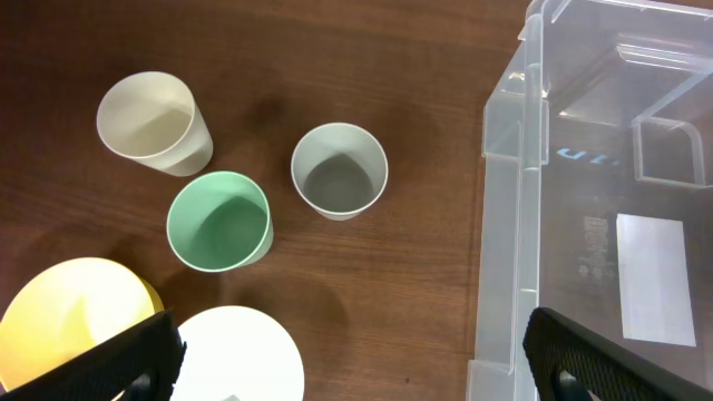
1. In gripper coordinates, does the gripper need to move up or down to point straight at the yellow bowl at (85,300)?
Down.
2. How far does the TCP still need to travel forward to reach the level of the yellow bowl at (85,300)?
0.18 m.
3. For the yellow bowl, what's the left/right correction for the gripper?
Left: 0.25 m.
